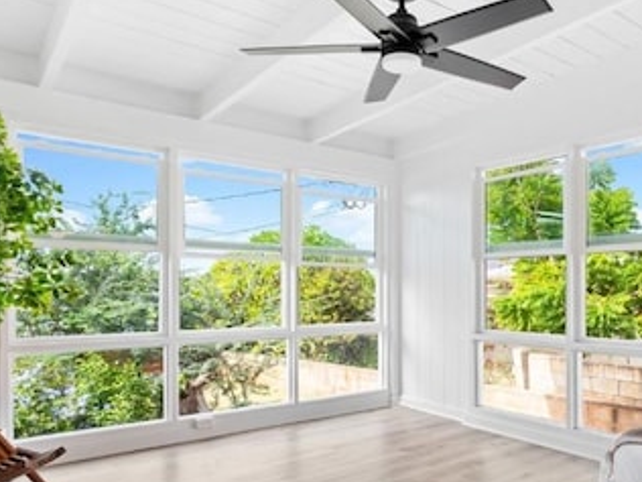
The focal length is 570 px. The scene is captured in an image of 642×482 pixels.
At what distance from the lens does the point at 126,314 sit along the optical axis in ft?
14.8

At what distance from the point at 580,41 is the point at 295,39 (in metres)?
1.73

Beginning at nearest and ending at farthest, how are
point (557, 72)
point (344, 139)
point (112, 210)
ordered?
point (557, 72) → point (112, 210) → point (344, 139)

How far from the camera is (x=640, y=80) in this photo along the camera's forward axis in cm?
339

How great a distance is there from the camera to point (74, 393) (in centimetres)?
427

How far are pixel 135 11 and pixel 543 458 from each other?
3.64 metres

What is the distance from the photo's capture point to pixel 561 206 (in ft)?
13.1

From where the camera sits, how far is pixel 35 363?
421cm

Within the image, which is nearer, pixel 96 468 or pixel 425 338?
pixel 96 468

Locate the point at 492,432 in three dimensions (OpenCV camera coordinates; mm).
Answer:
(1360, 1519, 4205)

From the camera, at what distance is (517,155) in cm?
430

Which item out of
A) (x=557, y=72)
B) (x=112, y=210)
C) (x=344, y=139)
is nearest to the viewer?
(x=557, y=72)

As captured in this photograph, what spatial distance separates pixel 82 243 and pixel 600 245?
3.60 metres

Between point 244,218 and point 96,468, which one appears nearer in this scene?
point 96,468

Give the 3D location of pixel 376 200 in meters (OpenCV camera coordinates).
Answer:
(0.58, -0.39, 5.62)

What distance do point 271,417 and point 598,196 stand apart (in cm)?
316

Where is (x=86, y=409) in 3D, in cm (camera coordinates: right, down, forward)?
(-157, 119, 428)

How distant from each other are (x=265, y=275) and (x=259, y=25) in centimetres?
219

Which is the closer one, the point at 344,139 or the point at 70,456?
the point at 70,456

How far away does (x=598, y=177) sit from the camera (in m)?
3.74

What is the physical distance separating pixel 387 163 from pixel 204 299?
215cm

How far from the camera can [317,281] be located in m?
5.28

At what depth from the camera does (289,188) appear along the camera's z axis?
5.17 meters
